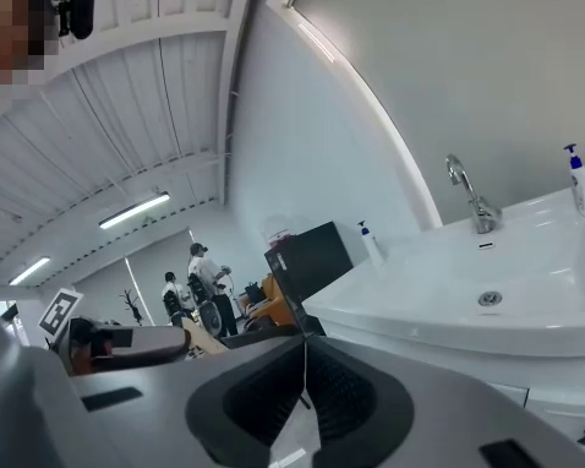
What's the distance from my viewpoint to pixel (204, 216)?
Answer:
Approximately 384.8 centimeters.
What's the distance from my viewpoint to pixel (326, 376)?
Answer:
Approximately 8.0 centimeters.
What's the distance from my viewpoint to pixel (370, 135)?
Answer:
Approximately 71.5 centimeters.
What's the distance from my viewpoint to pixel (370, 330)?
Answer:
Approximately 37.7 centimeters.
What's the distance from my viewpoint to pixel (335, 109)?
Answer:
Approximately 81.0 centimeters.
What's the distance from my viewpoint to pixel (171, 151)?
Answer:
Approximately 219.6 centimeters.
